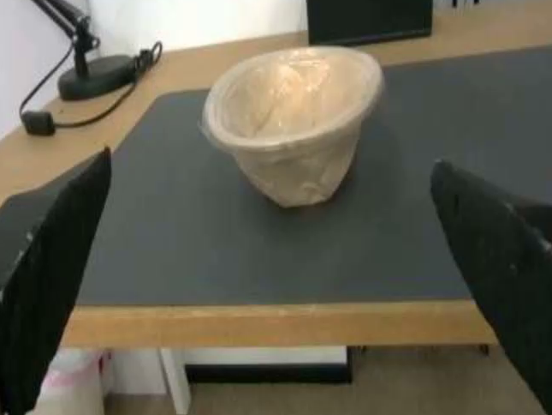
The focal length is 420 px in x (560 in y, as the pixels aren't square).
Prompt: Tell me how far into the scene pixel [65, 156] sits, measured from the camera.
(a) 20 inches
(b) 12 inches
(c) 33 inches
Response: a

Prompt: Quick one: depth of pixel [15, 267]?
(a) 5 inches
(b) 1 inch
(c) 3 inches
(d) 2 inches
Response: c

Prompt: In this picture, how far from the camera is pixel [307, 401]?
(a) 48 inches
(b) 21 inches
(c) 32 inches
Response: a

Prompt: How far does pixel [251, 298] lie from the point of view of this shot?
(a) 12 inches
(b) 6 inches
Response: a

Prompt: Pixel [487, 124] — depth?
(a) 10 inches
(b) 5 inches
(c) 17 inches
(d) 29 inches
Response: c

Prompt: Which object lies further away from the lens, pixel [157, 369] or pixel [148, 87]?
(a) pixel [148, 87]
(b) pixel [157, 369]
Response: b

